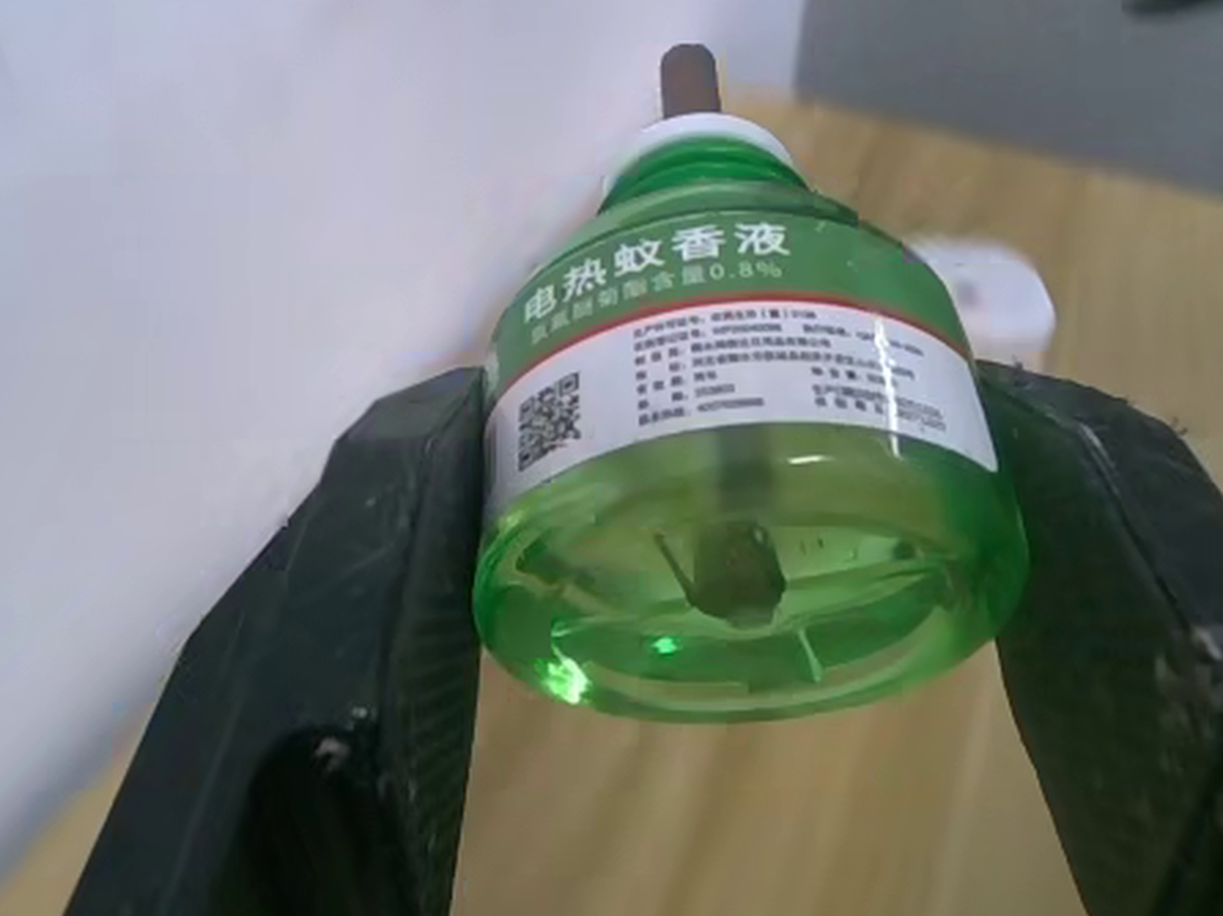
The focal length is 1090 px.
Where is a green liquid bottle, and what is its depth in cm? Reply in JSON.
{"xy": [741, 486], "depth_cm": 7.1}
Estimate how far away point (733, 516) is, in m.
0.072
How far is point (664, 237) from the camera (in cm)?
8.3
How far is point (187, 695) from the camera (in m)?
0.062
